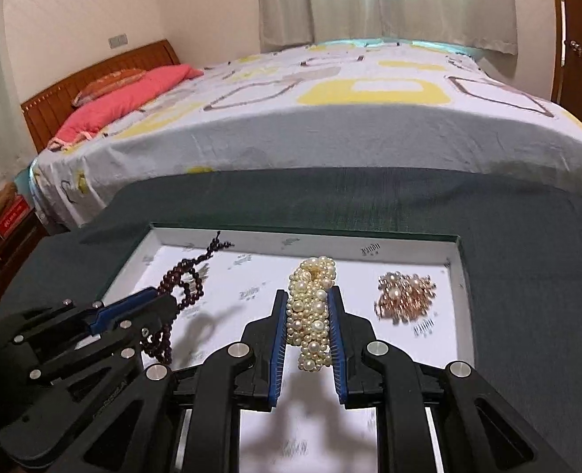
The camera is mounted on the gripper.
A string stretched from the spot at pixel (420, 15) to the made bed at (348, 110) would measure 1413 mm.
The spot at pixel (510, 287) and the made bed at (348, 110) differ in depth, and the closer of them is the spot at pixel (510, 287).
The spot at pixel (160, 418) sits 51 mm from the camera.
The estimated distance from the spot at pixel (385, 124) to the spot at pixel (465, 93) is 203 mm.
The distance from the camera to the spot at pixel (315, 320) comes out to 123 mm.
